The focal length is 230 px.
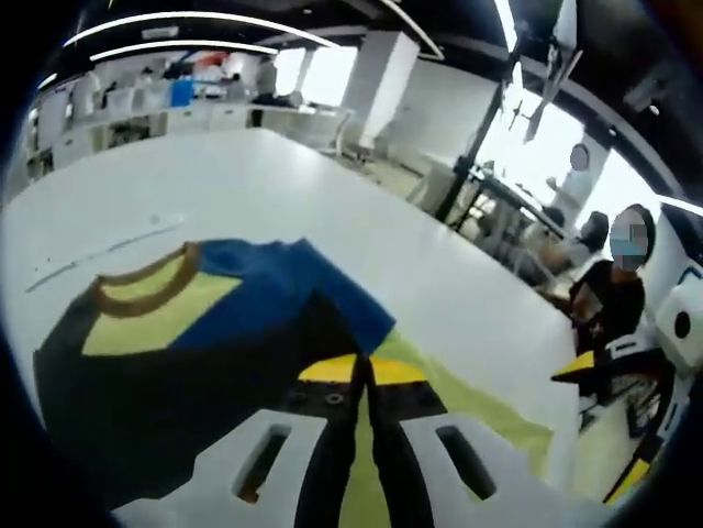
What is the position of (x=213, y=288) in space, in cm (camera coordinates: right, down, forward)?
(-13.0, 2.7, 17.6)

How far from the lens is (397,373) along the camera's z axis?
0.092 metres

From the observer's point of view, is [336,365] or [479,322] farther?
[479,322]

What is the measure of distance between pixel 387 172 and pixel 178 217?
383.6 cm

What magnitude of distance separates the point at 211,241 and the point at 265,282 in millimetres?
87

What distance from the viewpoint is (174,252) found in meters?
0.188

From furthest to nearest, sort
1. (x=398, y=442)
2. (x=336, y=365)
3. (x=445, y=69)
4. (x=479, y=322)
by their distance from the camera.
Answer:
(x=445, y=69) → (x=479, y=322) → (x=336, y=365) → (x=398, y=442)

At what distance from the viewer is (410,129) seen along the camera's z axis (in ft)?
13.191

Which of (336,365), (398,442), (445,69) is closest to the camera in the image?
(398,442)

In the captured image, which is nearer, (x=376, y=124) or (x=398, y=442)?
(x=398, y=442)

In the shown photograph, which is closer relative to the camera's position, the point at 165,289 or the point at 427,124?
the point at 165,289

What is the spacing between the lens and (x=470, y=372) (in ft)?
0.632

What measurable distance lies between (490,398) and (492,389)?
0.040 feet

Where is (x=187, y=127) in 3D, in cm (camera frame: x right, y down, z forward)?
(-142.8, -108.4, 129.3)

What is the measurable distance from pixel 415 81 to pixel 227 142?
15.221 feet

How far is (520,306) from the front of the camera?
32.1 centimetres

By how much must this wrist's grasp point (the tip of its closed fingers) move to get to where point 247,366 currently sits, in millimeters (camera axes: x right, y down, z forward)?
(-76, 25, 12)

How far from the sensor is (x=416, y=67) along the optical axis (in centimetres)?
344.2

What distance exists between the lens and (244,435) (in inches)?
1.87

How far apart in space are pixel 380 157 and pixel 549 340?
322.2 cm

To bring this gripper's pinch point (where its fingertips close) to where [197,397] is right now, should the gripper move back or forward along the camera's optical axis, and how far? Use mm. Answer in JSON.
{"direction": "back", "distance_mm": 21}

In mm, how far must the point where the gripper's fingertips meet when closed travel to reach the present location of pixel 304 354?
54

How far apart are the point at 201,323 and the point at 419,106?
15.975ft

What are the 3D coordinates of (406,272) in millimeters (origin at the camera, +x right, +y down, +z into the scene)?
(60, 17, 297)

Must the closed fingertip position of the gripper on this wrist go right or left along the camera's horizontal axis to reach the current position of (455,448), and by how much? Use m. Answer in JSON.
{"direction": "right", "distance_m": 0.030}

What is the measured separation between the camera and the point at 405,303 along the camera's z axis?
248 mm

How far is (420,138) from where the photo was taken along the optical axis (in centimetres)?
399.7
